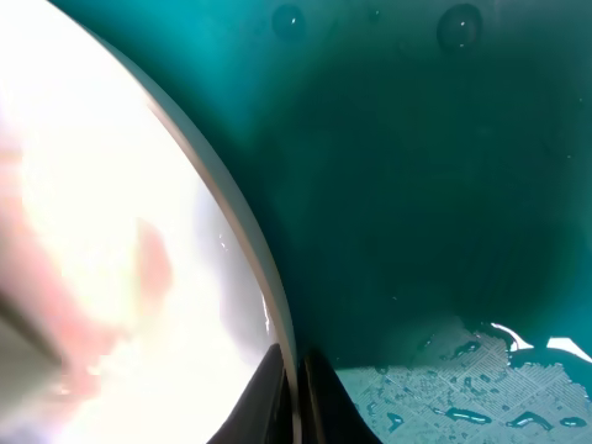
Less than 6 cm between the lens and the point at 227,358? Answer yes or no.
no
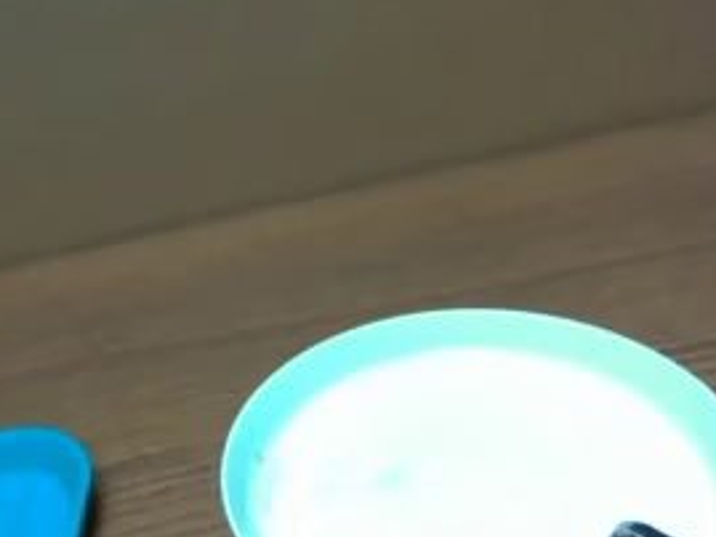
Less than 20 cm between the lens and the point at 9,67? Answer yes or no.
no
